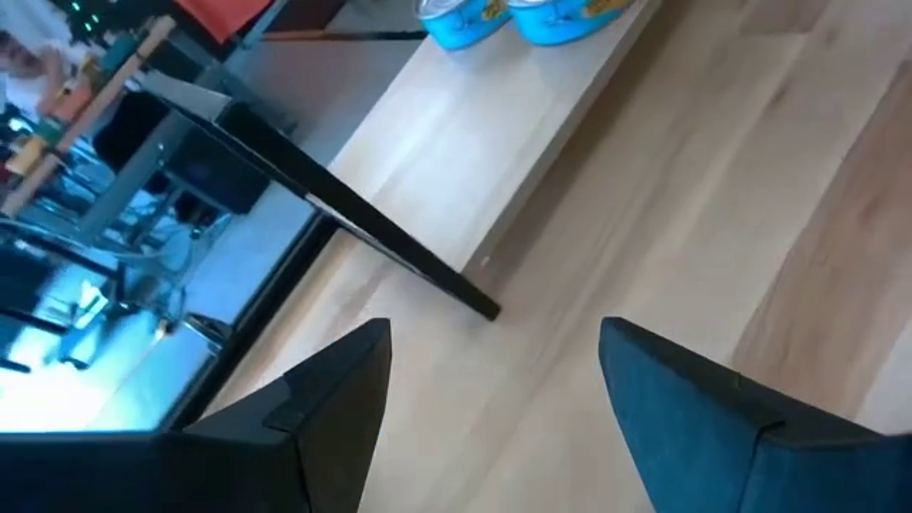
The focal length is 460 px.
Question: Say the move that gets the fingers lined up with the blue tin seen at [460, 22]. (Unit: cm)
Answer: left by 1.0, then up by 10.4

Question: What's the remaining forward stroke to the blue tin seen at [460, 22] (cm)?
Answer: 27.5

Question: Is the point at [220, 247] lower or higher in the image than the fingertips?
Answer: higher

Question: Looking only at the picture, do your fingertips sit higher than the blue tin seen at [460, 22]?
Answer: no

